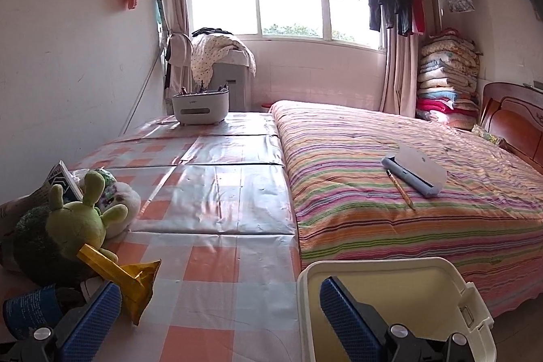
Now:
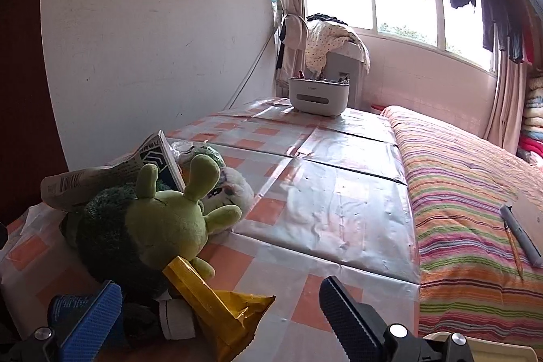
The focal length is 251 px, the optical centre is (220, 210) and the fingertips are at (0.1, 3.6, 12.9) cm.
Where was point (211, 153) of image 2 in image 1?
[102, 172]
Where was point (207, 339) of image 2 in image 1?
[121, 303]
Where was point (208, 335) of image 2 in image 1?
[119, 298]
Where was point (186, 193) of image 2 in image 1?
[84, 201]
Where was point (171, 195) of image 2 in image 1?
[74, 204]
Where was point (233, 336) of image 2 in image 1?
[137, 293]
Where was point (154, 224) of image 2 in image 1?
[66, 225]
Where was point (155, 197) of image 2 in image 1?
[63, 207]
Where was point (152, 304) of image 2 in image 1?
[76, 286]
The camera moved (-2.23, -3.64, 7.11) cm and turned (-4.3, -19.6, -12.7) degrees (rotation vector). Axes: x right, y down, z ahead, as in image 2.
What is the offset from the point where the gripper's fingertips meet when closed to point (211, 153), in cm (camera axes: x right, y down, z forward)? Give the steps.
Match in image 1: (102, 172)
Lens distortion: too large to triangulate
Depth ~ 31.0 cm
Right of the camera ~ -1.1 cm
Down from the camera ~ -7.2 cm
Offset = (right, down, depth) - fingertips = (-1.1, -7.2, 31.0) - (0.1, 3.6, 12.9) = (-1.2, -10.8, 18.1) cm
Is that point where the fingertips would close? no
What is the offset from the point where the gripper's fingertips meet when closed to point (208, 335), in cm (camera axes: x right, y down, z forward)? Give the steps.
Match in image 1: (119, 298)
Lens distortion: significant, but it mostly cancels in the depth
Without the rotation = (119, 298) rotated by (4.3, 19.6, 12.7) degrees = (197, 258)
Parallax in y = 258 - 335 = -77 px
Pixels from centre = 258 - 210 = 48 px
Depth = (focal length * move down - pixels from centre * move ahead) / parallax = (251 * (-3.64) - 48 * 7.11) / (-77) = (-913.64 - 341.28) / (-77) = -1254.92 / (-77) = 16.3 cm
Right of the camera ~ -0.9 cm
Down from the camera ~ 9.0 cm
Offset = (right, down, depth) - fingertips = (-0.9, 9.0, 16.3) - (0.1, 3.6, 12.9) = (-1.0, 5.4, 3.4) cm
Is that point where the fingertips would close? no
